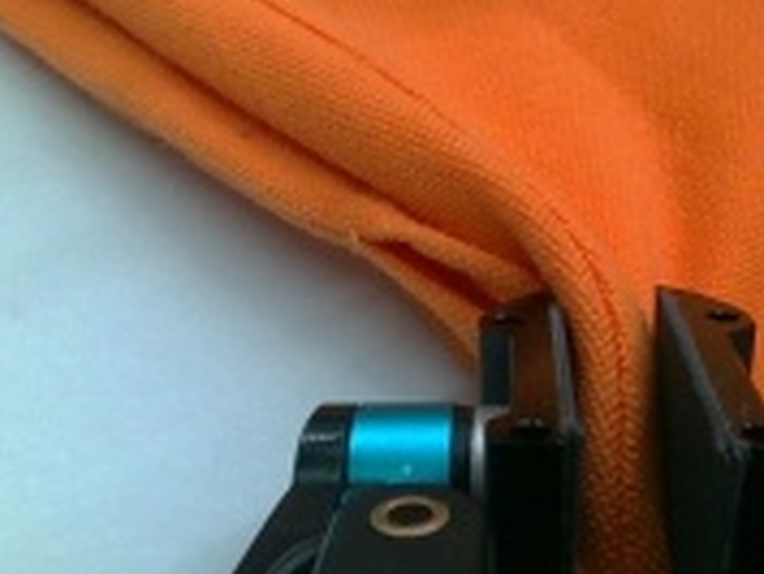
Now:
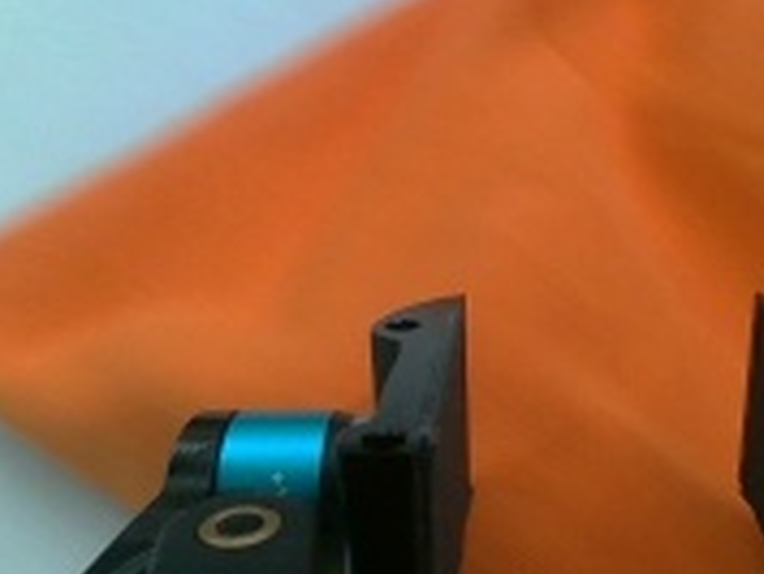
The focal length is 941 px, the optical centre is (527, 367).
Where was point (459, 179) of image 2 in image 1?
out of view
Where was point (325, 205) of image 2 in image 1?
out of view
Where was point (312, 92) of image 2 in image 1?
out of view
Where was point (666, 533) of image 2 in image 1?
out of view
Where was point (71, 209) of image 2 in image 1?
out of view
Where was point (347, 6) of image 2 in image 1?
out of view
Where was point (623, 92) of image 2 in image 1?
out of view
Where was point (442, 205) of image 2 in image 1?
out of view
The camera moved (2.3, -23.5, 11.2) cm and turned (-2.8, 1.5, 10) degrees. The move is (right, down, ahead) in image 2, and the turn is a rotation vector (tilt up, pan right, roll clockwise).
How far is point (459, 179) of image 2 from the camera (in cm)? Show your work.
Match in image 1: out of view, so can't triangulate
Depth ≈ 17.1 cm
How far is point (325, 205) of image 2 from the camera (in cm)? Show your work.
Match in image 1: out of view, so can't triangulate
Depth ≈ 17.2 cm
